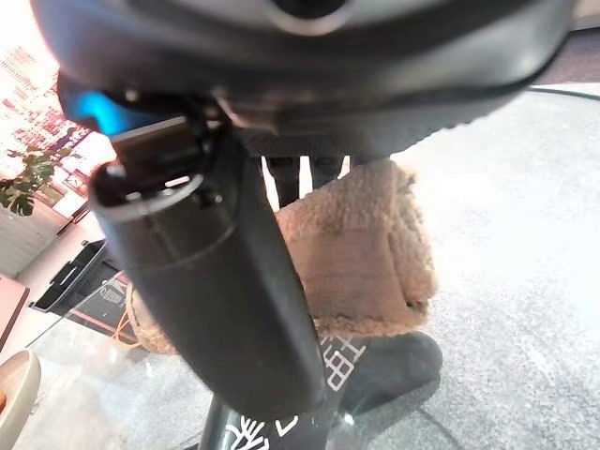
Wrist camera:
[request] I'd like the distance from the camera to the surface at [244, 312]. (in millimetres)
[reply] Looks like 67 millimetres.
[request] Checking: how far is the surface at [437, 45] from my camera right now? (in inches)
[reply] Somewhere near 1.8 inches.
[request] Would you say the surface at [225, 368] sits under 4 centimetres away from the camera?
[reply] no
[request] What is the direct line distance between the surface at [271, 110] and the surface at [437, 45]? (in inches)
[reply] Around 1.2 inches, point to point.
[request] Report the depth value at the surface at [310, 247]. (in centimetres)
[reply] That's 11.5 centimetres.
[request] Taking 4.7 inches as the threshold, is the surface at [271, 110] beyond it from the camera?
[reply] no
